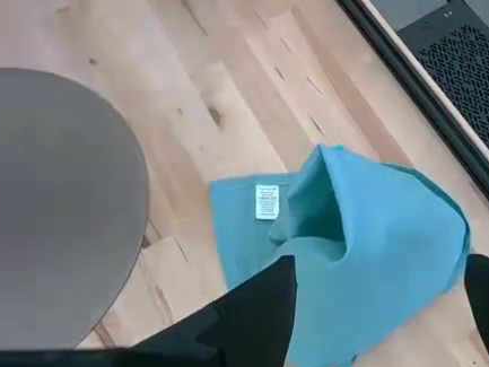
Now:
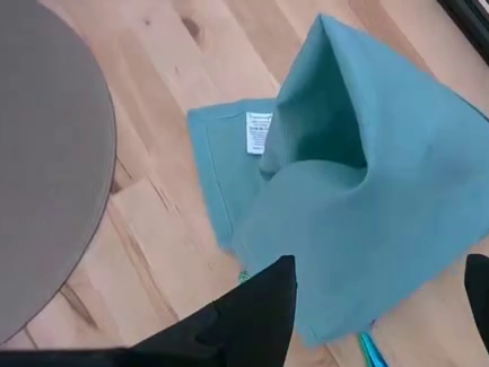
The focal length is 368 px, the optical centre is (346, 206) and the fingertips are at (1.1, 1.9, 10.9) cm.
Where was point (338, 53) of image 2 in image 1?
[330, 171]
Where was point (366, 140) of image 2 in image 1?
[347, 230]
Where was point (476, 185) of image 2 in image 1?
[434, 253]
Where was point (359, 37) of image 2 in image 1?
[344, 158]
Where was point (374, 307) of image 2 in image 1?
[355, 345]
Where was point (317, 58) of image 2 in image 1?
[316, 170]
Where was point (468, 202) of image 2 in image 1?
[427, 265]
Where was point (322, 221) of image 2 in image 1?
[315, 282]
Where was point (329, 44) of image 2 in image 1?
[324, 164]
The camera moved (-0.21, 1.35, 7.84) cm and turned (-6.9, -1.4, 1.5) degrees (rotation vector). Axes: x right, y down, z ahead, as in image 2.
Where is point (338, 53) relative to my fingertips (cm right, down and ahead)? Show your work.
In image 1: (330, 171)
Lens distortion: small
Corrected for the turn = (330, 171) rotated by (6.9, 1.4, -1.5) degrees = (337, 126)
Shift in y = 126 - 53 = 73 px
Pixels from centre = 126 - 206 = -80 px
Depth = (focal length × move down - pixels from centre × move ahead) / shift = (368 × 1.35 - (-80) × 7.84) / 73 = (496.8 - (-627.2)) / 73 = 1124 / 73 = 15.4 cm
Right of the camera = (x - centre x) × depth / focal length = (338 - 346) × 15.4 / 368 = -0.3 cm
Down from the camera = (y - centre y) × depth / focal length = (53 - 206) × 15.4 / 368 = -6.4 cm
Offset = (right, down, depth) - fingertips = (-0.3, -6.4, 15.4) - (1.1, 1.9, 10.9) = (-1.4, -8.3, 4.5) cm
Would closing now pinch that exact spot? no
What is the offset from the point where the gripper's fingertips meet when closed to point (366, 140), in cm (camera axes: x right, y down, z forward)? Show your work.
In image 1: (347, 230)
Lens distortion: small
Corrected for the turn = (347, 230) rotated by (6.9, 1.4, -1.5) degrees = (356, 185)
Shift in y = 185 - 140 = 45 px
Pixels from centre = 185 - 206 = -21 px
Depth = (focal length × move down - pixels from centre × move ahead) / shift = (368 × 1.35 - (-21) × 7.84) / 45 = (496.8 - (-164.64)) / 45 = 661.44 / 45 = 14.7 cm
Right of the camera = (x - centre x) × depth / focal length = (366 - 346) × 14.7 / 368 = 0.8 cm
Down from the camera = (y - centre y) × depth / focal length = (140 - 206) × 14.7 / 368 = -2.6 cm
Offset = (right, down, depth) - fingertips = (0.8, -2.6, 14.7) - (1.1, 1.9, 10.9) = (-0.3, -4.5, 3.8) cm
Would closing now pinch that exact spot? no
